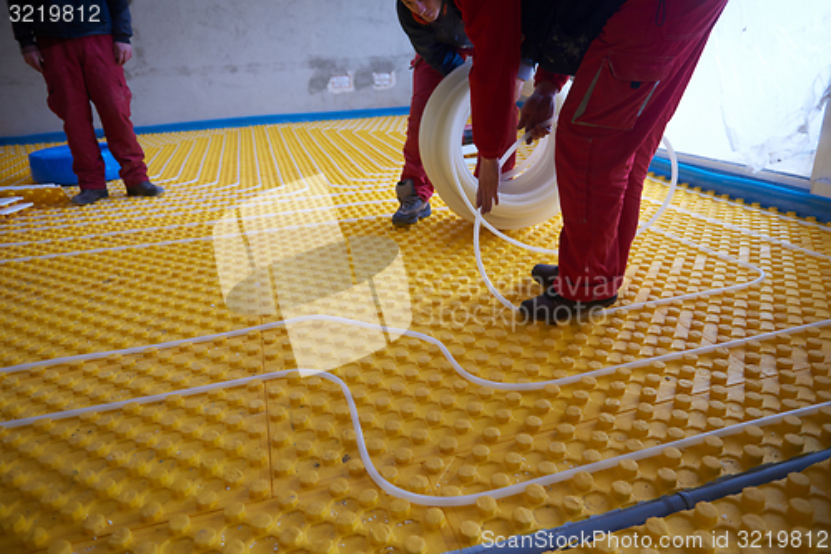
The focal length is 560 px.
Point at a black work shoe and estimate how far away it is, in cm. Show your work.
Position in the image: (560, 306)
Opposite edges: (519, 310), (615, 301)
Size in pixels = sqrt((615 - 519)^2 + (310 - 301)^2) = 96 px
Actual size ≈ 29.4 cm
Depth = focal length * actual size / size in pixels = 560 * 29.4 / 96 = 171.5 cm
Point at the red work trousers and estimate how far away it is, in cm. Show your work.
Position in the image: (108, 97)
Opposite edges: (68, 39), (127, 185)
Size in pixels = sqrt((127 - 68)^2 + (185 - 39)^2) = 157 px
Actual size ≈ 83.8 cm
Depth = focal length * actual size / size in pixels = 560 * 83.8 / 157 = 298.9 cm
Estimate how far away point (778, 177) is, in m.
2.528
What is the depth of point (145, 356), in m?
1.611
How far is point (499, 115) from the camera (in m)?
1.453
